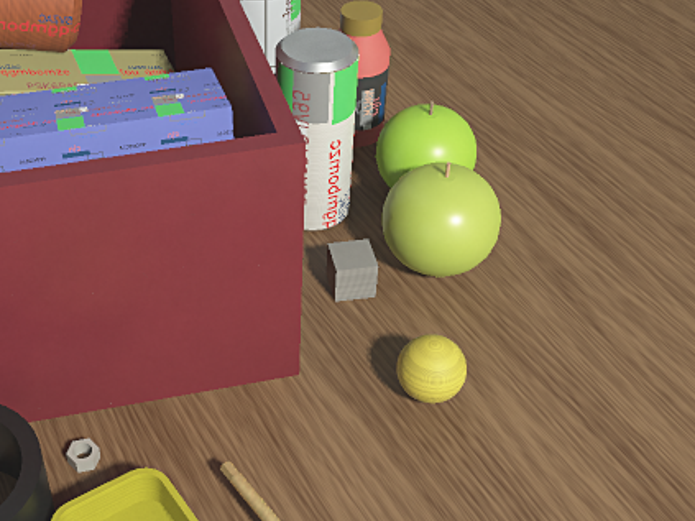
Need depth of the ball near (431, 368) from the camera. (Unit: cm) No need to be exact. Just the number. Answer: 60
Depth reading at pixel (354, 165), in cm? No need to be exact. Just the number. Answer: 80
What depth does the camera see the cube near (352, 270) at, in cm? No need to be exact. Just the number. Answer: 67
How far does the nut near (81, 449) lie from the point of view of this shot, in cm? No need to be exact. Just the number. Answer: 58
